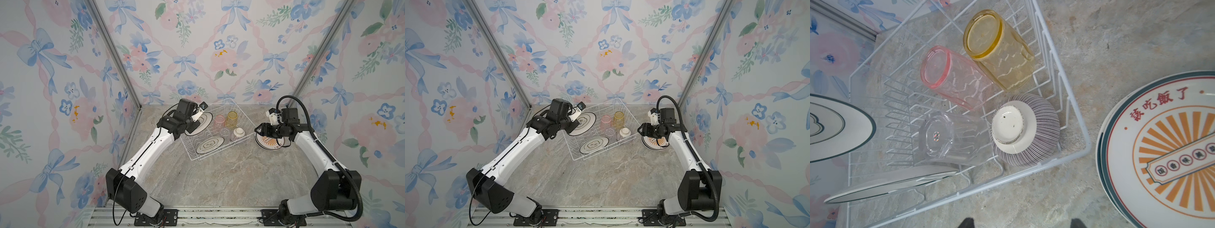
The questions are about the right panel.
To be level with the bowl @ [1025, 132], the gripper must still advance 13 cm.
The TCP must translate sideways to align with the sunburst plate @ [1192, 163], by 18 cm to the right.
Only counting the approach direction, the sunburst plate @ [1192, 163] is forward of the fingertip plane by 8 cm.
